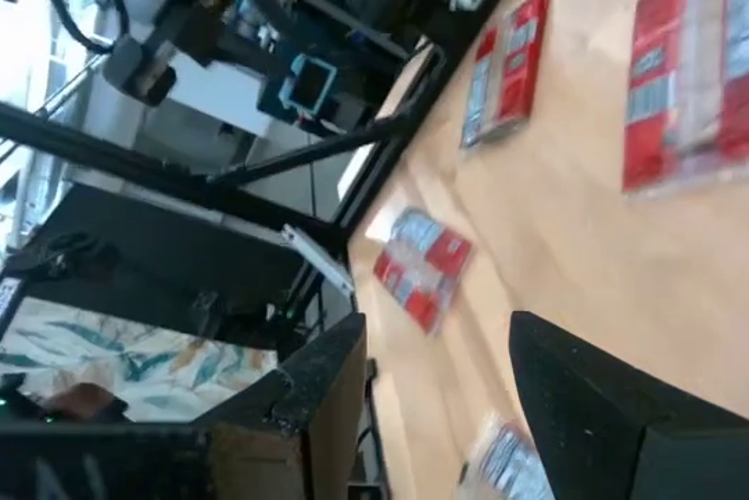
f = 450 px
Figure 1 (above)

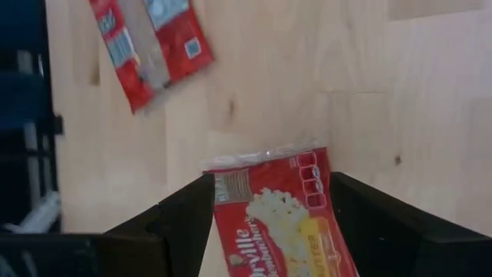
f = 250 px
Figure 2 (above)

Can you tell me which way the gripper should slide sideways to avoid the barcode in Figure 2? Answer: right
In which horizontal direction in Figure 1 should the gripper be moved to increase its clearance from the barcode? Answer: left
